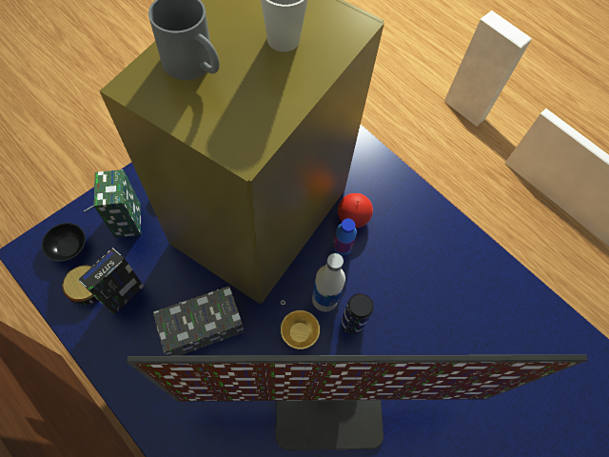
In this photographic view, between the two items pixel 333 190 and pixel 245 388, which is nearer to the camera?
pixel 245 388

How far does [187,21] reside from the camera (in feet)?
2.46

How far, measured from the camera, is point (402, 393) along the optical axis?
90.6cm

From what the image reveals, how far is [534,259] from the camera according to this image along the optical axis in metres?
2.07

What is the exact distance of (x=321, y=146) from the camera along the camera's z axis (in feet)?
2.94

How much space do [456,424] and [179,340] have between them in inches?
23.66

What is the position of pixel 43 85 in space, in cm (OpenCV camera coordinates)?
(-118.1, -64.7, 233.2)

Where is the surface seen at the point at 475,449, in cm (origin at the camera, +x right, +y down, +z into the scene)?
(35.0, 45.3, 105.7)

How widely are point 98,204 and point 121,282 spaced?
0.17m

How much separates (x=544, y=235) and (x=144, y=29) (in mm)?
2068

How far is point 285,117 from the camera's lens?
2.417 ft

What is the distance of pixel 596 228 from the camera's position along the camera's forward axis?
210.3 centimetres

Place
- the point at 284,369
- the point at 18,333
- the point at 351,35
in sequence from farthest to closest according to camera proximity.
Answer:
1. the point at 18,333
2. the point at 351,35
3. the point at 284,369

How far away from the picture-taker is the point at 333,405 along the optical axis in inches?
42.19

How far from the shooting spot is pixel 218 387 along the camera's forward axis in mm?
822

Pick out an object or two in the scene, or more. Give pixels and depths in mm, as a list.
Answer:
- bowl (300,329): 1143 mm

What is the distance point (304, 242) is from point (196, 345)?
33.6 centimetres

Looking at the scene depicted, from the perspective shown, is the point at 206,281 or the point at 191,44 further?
the point at 206,281
